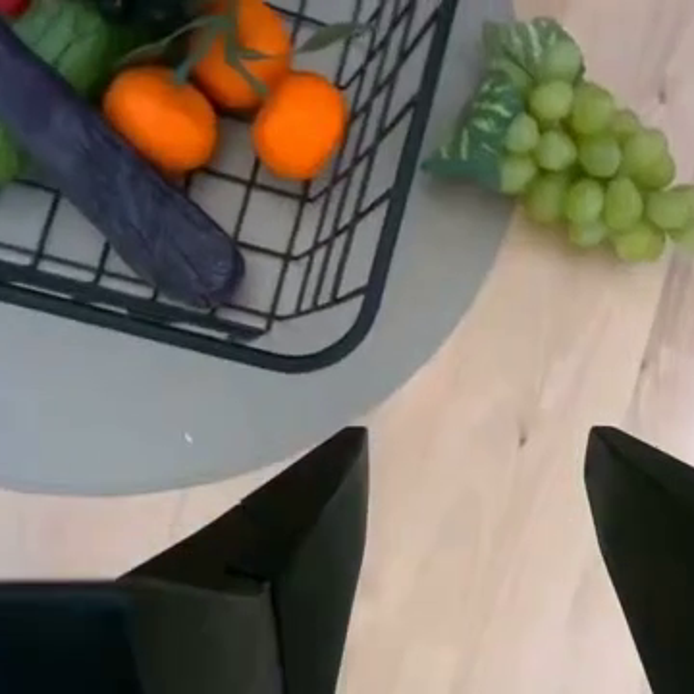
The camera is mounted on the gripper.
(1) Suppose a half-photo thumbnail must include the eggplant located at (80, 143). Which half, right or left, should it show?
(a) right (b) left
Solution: (b) left
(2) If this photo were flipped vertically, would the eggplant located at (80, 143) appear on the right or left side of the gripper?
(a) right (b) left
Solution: (b) left
